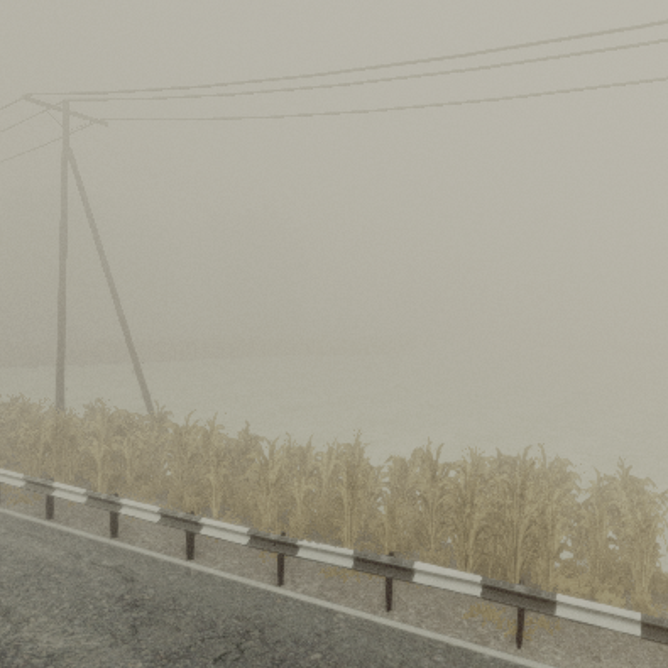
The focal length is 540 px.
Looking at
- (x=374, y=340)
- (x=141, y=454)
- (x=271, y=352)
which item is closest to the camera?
(x=141, y=454)

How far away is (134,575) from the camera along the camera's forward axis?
935 centimetres

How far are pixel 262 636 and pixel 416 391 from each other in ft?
94.7

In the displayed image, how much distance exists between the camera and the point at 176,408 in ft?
97.0

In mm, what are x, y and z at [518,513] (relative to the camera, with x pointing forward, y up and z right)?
(8828, -3080, 3166)

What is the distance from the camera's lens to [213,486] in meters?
12.3

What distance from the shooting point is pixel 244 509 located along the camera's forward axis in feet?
40.7

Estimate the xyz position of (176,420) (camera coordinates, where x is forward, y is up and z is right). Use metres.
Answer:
(26.45, -4.11, -7.09)

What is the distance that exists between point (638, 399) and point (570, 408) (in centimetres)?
630

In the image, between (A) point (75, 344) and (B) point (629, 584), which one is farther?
(A) point (75, 344)

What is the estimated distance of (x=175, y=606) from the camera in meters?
8.32

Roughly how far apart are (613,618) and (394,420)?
20063 millimetres

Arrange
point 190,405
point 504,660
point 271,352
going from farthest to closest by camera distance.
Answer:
point 271,352 > point 190,405 > point 504,660

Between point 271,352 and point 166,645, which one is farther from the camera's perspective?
point 271,352

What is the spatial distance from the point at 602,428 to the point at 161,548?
2113 cm

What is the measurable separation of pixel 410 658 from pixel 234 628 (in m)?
2.47

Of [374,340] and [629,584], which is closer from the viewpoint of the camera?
[629,584]

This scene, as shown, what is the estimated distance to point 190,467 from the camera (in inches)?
569

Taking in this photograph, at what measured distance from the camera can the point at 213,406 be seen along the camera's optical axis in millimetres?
29933
